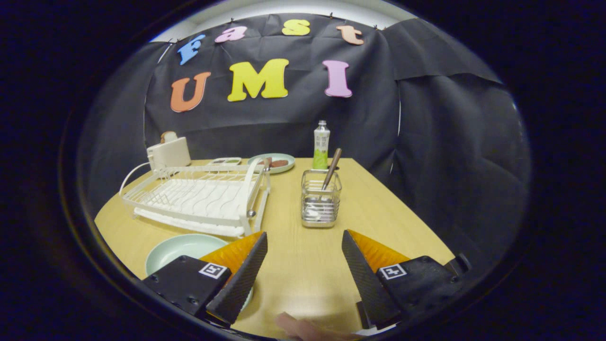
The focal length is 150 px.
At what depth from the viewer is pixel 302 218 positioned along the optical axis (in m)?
0.299

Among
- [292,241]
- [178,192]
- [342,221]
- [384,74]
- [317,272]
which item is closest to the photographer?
[317,272]

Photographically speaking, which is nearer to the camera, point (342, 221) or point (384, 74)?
point (342, 221)

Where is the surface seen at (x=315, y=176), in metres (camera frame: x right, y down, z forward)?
(0.028, 0.007, 0.551)

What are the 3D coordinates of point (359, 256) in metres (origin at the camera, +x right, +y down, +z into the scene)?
(0.039, 0.070, 0.092)

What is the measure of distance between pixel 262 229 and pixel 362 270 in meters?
0.249

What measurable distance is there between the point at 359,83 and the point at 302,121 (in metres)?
0.462

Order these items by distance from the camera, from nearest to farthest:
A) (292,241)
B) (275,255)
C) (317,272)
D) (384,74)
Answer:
(317,272) < (275,255) < (292,241) < (384,74)

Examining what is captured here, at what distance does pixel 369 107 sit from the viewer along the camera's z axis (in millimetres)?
785

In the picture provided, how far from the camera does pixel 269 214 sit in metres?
0.338

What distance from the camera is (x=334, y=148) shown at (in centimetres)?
87.4

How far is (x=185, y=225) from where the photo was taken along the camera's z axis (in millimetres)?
214

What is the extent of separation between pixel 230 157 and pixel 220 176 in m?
0.376

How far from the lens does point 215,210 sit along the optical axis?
32.0cm

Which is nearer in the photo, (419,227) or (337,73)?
(419,227)

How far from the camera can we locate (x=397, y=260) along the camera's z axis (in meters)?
0.076

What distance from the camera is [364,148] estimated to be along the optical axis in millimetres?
885

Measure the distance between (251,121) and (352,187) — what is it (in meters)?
0.671

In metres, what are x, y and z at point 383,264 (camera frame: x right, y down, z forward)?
(0.052, 0.070, 0.077)

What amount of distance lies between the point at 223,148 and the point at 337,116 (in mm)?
703

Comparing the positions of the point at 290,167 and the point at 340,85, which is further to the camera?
the point at 340,85

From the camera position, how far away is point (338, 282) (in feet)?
0.543

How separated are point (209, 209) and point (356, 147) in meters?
0.833
